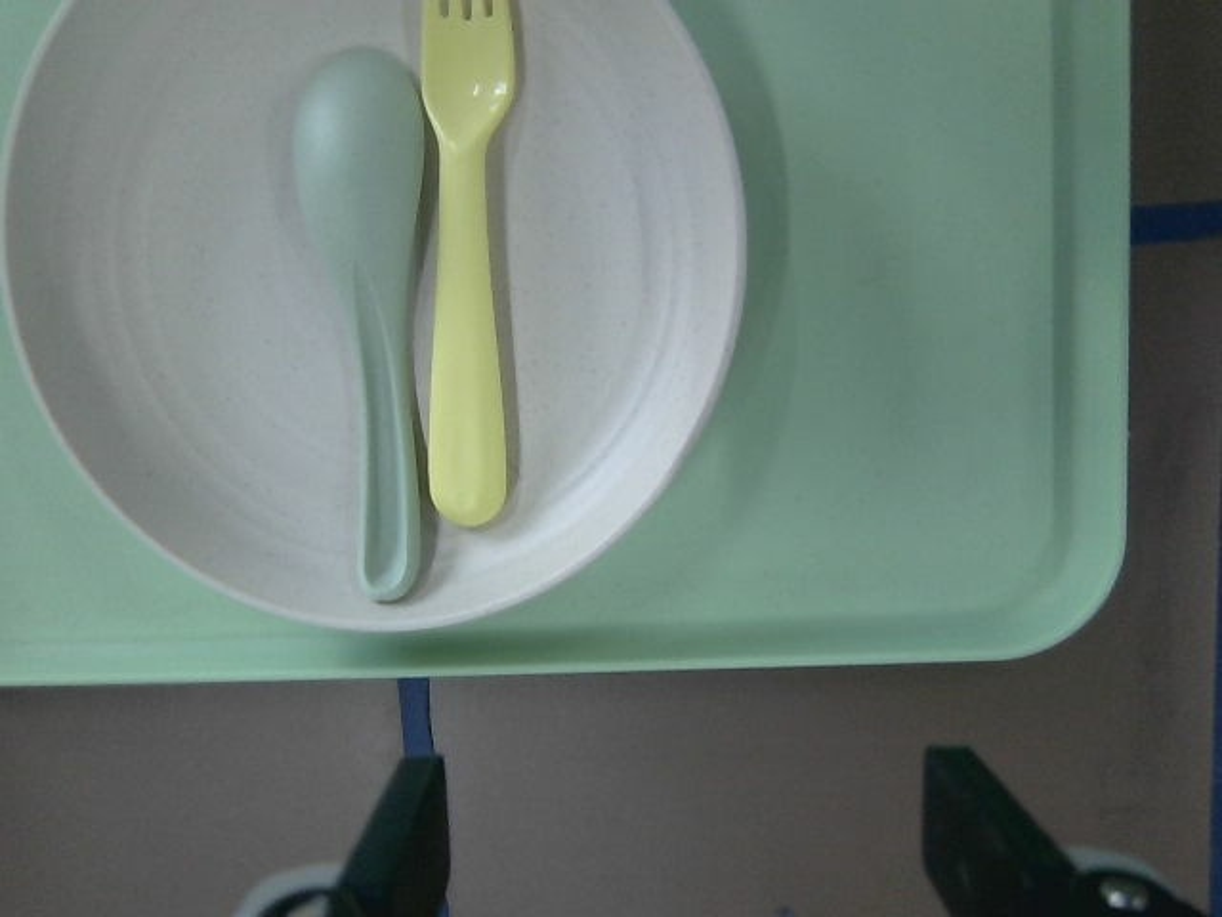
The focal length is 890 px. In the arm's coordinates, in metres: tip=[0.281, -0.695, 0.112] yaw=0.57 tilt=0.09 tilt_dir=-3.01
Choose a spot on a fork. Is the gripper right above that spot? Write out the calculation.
Fork: at (468, 287)
Where the gripper would land: (685, 638)
Error right in the picture ~ -0.058 m
Error up in the picture ~ 0.101 m
Picture right, in the arm's axes = (cos(yaw), sin(yaw)) = (cos(0.57), sin(0.57)) = (0.842, 0.540)
Picture up, in the arm's axes = (-sin(yaw), cos(yaw)) = (-0.540, 0.842)
Move = error right * picture right + error up * picture up = -0.058 * (0.842, 0.540) + 0.101 * (-0.540, 0.842) = (-0.103, 0.054) m
Goal = tip + move = (0.281, -0.695) + (-0.103, 0.054) = (0.178, -0.641) m
Distance to move = sqrt((-0.103)**2 + 0.054**2) = 0.116 m
Lined up (within 0.02 m)? 0.116 >= 0.02, so no
